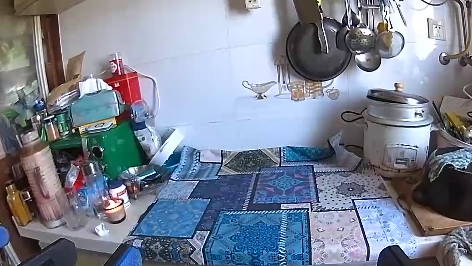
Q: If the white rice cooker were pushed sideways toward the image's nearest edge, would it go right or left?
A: right
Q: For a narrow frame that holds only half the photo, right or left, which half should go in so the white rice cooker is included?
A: right
